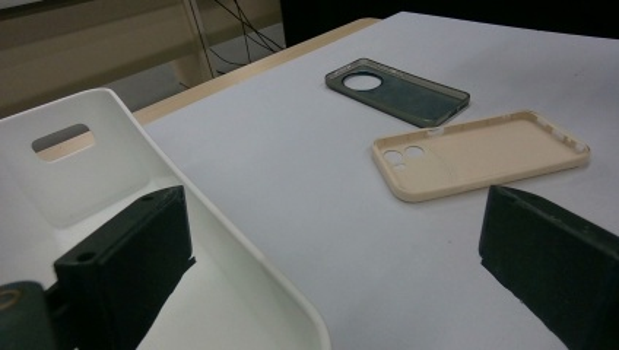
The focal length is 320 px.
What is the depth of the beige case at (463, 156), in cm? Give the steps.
Actual span ≈ 17.5 cm
Edge pixels: (381, 174), (568, 135)
Apparent span = √((568 - 381)² + (174 - 135)²) = 191 px
Distance = focal length · actual span / apparent span = 320 · 17.5 / 191 = 29.3 cm
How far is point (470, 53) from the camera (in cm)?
45.4
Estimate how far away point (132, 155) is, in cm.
27.3
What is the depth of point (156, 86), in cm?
215.7
